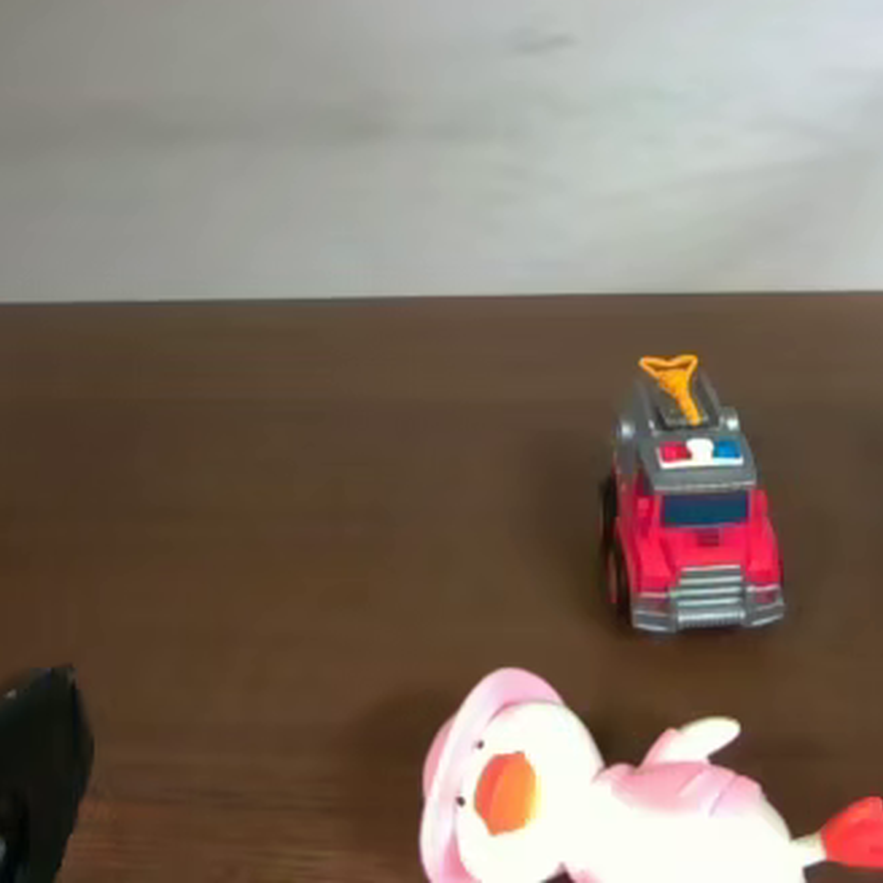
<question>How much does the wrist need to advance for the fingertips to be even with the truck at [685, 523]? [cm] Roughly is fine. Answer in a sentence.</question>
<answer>The fingertips would draw even with the truck at [685, 523] after a forward move of 20 cm.</answer>
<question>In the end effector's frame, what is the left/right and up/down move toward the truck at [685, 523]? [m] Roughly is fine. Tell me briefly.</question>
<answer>Move 0.07 m to the right and 0.11 m down.</answer>
